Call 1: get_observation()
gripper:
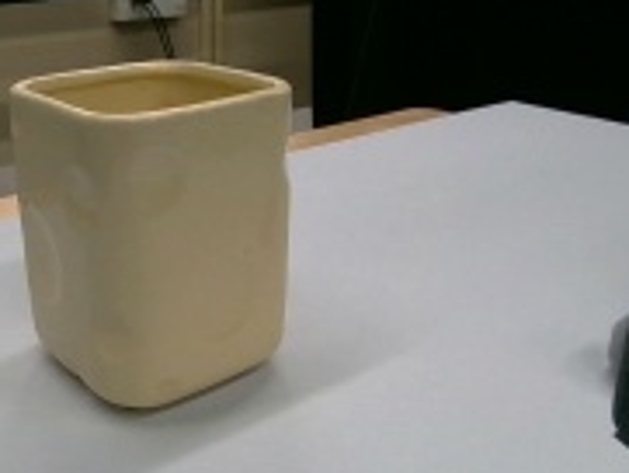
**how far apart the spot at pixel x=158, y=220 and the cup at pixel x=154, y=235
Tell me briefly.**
~0.5 centimetres

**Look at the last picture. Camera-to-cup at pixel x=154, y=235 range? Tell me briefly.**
Close to 23.4 centimetres.

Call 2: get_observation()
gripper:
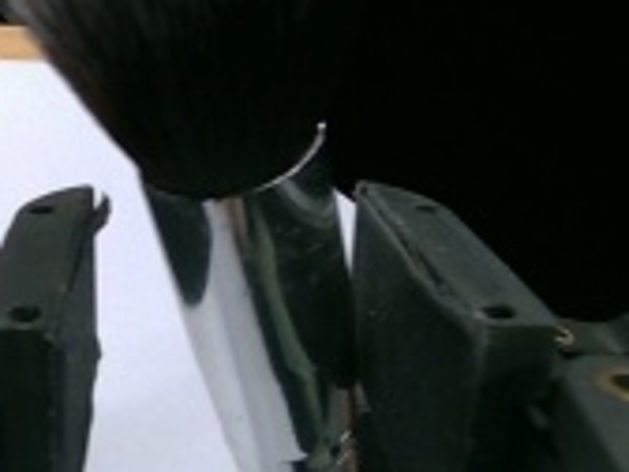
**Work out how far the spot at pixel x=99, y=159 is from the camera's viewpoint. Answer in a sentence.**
That's 45.9 centimetres.

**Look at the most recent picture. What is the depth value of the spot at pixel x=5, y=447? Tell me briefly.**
Roughly 7.4 centimetres.

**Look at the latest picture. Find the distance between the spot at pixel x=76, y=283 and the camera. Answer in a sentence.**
I'd estimate 8.4 centimetres.

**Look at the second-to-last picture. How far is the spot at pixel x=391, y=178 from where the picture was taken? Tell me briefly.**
53.1 centimetres from the camera.

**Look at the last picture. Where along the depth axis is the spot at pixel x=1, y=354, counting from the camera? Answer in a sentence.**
Its depth is about 7.1 centimetres.

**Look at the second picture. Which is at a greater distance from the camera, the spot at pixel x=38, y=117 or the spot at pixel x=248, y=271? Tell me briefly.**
Probably the spot at pixel x=38, y=117.

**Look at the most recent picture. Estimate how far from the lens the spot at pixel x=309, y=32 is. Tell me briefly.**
6.5 centimetres.

